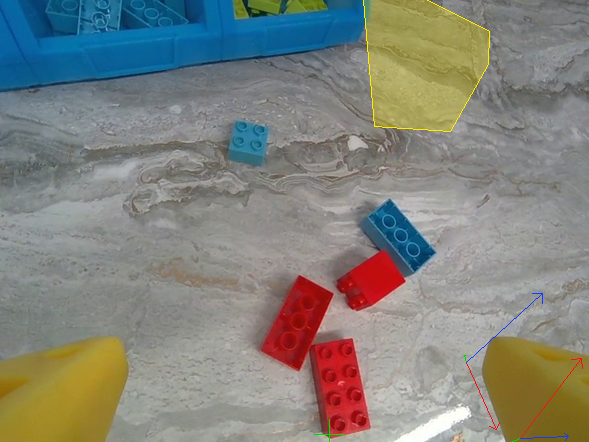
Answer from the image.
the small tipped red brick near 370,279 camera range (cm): 28.6
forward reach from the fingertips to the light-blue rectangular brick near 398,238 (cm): 21.9
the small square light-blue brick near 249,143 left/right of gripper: left
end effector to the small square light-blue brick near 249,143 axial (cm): 25.0
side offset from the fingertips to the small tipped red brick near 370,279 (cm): right 5.3
